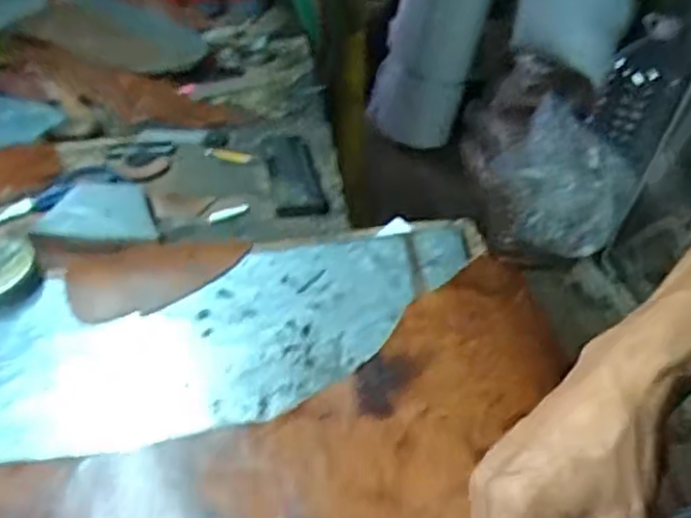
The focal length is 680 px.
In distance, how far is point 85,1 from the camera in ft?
3.53

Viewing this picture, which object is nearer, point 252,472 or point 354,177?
point 252,472

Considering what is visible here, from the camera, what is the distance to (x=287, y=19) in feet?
3.81

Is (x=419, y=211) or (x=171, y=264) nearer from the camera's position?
(x=171, y=264)

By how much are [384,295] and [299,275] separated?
0.259 ft

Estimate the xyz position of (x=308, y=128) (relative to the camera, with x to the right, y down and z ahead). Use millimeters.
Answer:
(-47, -165, 856)

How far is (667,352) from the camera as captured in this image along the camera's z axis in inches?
12.39

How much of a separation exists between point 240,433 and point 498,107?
5.426ft

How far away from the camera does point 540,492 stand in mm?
292

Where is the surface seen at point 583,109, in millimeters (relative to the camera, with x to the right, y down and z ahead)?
(614, -386, 1752)

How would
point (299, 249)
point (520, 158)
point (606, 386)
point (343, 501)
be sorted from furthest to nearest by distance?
point (520, 158)
point (299, 249)
point (343, 501)
point (606, 386)

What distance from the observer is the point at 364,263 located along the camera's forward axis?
1.972ft

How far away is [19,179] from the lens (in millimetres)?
782

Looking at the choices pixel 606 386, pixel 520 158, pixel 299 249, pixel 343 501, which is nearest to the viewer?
pixel 606 386

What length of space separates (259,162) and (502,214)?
1143mm

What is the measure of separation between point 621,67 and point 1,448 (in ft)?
5.40

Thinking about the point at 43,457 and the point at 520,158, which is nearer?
the point at 43,457

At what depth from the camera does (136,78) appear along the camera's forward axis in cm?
92.4

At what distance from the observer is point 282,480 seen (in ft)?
1.52

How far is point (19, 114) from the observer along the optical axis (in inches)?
34.78

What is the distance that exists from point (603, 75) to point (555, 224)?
397mm

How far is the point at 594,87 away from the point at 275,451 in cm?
155.3

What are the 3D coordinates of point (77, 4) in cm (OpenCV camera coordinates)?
(-42.6, -40.5, 108.0)
